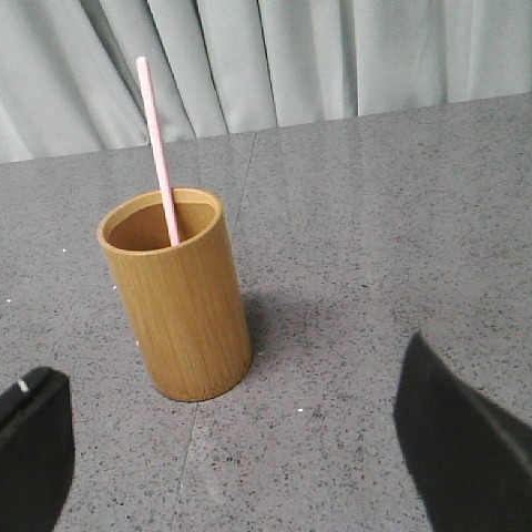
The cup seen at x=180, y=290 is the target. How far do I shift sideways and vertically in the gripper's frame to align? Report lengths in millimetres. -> left: 28 mm, down: 66 mm
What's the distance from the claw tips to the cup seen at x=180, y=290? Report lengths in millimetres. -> 216 mm
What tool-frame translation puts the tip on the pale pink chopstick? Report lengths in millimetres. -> left: 56 mm, up: 60 mm, forward: 284 mm
